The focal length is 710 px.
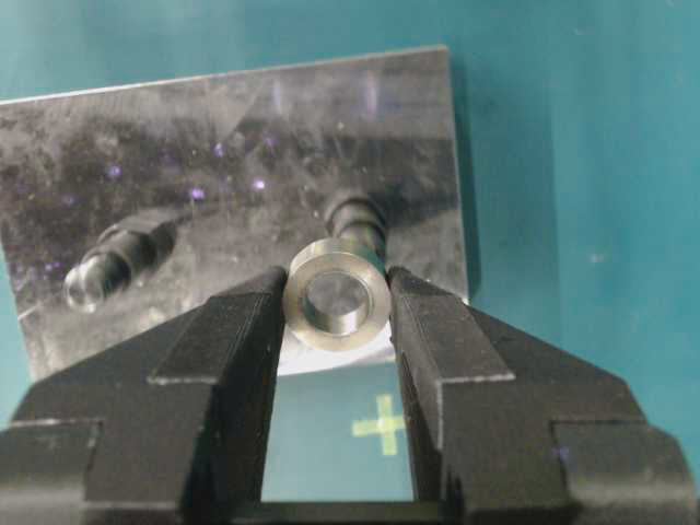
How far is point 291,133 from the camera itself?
0.228m

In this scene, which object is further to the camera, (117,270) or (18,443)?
(117,270)

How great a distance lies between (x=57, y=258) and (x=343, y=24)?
125 millimetres

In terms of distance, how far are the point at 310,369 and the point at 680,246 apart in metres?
0.146

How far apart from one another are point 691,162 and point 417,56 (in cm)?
11.3

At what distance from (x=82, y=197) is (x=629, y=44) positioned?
19.4 cm

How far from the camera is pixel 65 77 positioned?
0.807ft

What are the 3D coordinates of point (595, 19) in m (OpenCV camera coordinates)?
(0.087, -0.088, 0.247)

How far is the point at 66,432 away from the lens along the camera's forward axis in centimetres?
7.9

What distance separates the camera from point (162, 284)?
237 mm

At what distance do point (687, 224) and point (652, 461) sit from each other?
0.706ft

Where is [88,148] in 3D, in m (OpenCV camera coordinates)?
(-0.082, -0.040, 0.227)

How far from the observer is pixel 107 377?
91mm

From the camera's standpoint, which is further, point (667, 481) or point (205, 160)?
point (205, 160)

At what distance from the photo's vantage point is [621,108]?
0.254 meters

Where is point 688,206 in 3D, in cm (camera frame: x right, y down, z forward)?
(12.7, -2.5, 26.3)

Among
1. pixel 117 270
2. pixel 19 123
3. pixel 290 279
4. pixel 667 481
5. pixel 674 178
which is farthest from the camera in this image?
pixel 674 178

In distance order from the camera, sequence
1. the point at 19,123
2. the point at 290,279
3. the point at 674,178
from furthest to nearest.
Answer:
the point at 674,178 → the point at 19,123 → the point at 290,279

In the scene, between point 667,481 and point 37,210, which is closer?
point 667,481

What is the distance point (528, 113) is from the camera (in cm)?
25.3

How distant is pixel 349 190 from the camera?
233 millimetres

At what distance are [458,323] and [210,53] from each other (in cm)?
16.7

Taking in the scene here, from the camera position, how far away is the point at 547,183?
25.9 centimetres
